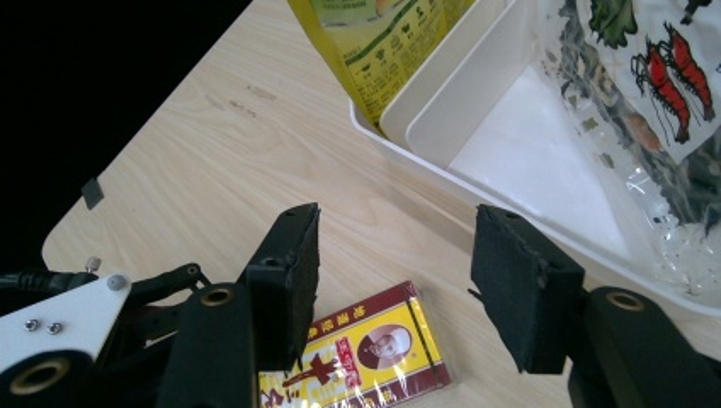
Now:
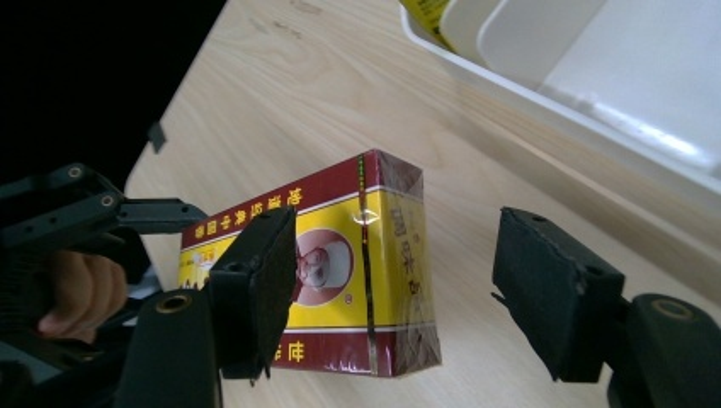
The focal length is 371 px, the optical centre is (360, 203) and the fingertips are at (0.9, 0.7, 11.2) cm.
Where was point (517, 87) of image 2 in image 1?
[432, 166]
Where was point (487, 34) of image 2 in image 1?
[412, 130]
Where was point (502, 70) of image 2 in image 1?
[422, 155]
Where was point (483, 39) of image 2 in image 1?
[410, 133]
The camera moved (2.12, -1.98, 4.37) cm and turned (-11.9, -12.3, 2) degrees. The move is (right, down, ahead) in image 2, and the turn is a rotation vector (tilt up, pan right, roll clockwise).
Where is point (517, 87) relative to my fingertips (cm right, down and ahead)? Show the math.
In image 1: (432, 166)
Lens distortion: small
Corrected for the turn = (432, 166) rotated by (11.9, 12.3, -2) degrees = (523, 75)
Disparity in y = 75 − 87 = -12 px
Pixels from centre = 75 − 203 = -128 px
Depth = (focal length × move down − pixels from centre × move ahead) / disparity = (371 × (-1.98) − (-128) × 4.37) / (-12) = (-734.58 − (-559.36)) / (-12) = -175.22 / (-12) = 14.6 cm
Right of the camera = (x − centre x) × depth / focal length = (517 − 360) × 14.6 / 371 = 6.2 cm
Down from the camera = (y − centre y) × depth / focal length = (87 − 203) × 14.6 / 371 = -4.6 cm
From the fingertips = (right, down, depth) − fingertips = (6.2, -4.6, 14.6) − (0.9, 0.7, 11.2) = (5.3, -5.3, 3.4) cm
Is that point where the fingertips would close? no
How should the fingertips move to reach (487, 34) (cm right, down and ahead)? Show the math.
In image 1: (412, 130)
Lens distortion: small
Corrected for the turn = (412, 130) rotated by (11.9, 12.3, -2) degrees = (500, 34)
Disparity in x = 500 − 487 = 13 px
Pixels from centre = 500 − 360 = 140 px
Depth = (focal length × move right − pixels from centre × move ahead) / disparity = (371 × 2.12 − 140 × 4.37) / 13 = (786.52 − 611.8) / 13 = 174.72 / 13 = 13.4 cm
Right of the camera = (x − centre x) × depth / focal length = (487 − 360) × 13.4 / 371 = 4.6 cm
Down from the camera = (y − centre y) × depth / focal length = (34 − 203) × 13.4 / 371 = -6.1 cm
From the fingertips = (right, down, depth) − fingertips = (4.6, -6.1, 13.4) − (0.9, 0.7, 11.2) = (3.7, -6.8, 2.2) cm
Is that point where the fingertips would close? no
